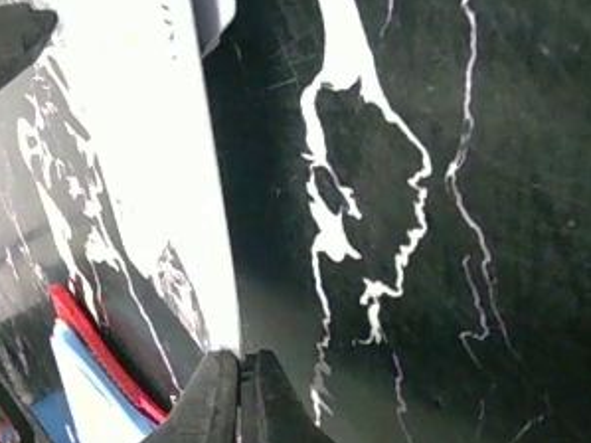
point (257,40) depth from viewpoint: 11.9 cm
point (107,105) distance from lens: 15.7 cm
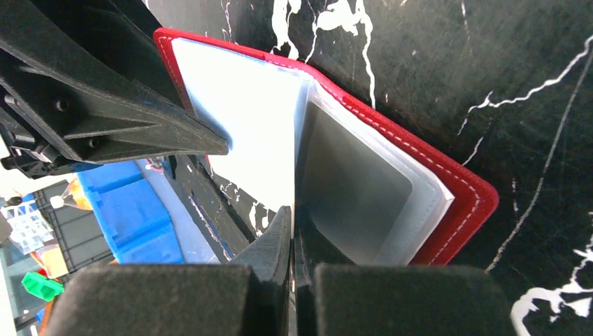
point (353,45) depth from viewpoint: 10.3 cm
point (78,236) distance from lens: 224.1 cm
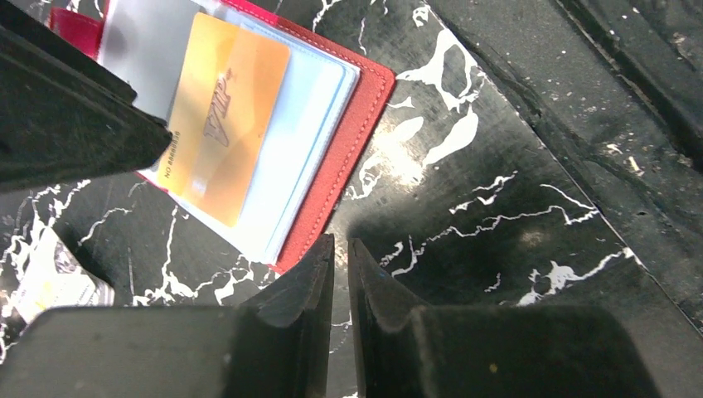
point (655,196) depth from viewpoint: 12.6 cm
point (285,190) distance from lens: 15.7 cm
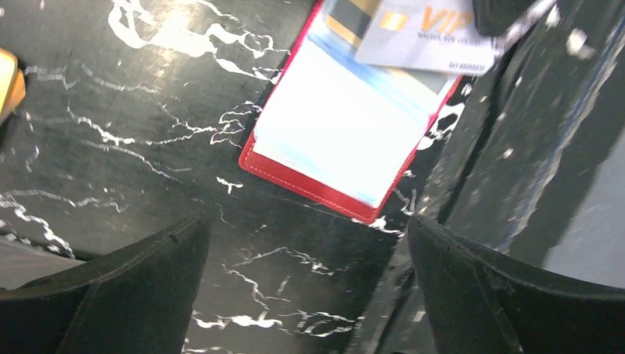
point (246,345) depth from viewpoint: 24.2 cm
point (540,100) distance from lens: 25.1 cm
